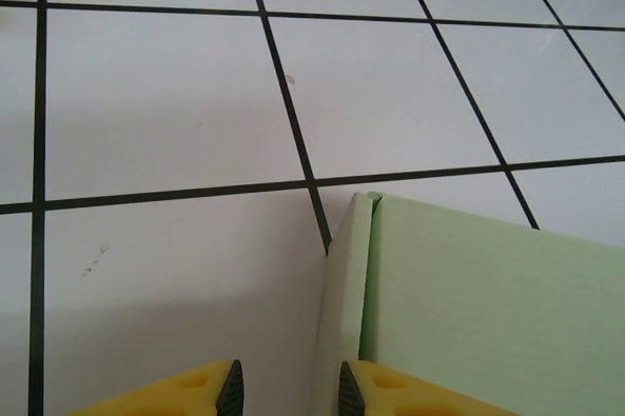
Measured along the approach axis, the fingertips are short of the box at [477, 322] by 2.0 cm.
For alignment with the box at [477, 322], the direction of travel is right.
